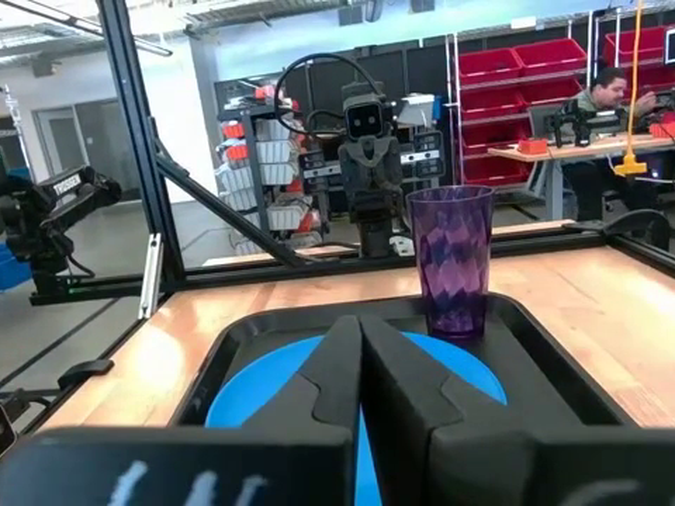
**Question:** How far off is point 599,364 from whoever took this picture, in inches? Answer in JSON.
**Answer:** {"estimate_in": 16.3}

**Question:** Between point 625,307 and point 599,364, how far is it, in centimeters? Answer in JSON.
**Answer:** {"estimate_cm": 13.3}

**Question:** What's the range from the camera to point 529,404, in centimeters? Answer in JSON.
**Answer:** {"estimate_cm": 37.2}

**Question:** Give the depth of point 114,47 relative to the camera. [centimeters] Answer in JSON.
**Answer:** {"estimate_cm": 65.7}

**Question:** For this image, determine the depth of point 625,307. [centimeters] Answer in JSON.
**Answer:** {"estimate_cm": 51.2}

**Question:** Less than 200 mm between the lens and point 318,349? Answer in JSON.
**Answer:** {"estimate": true}

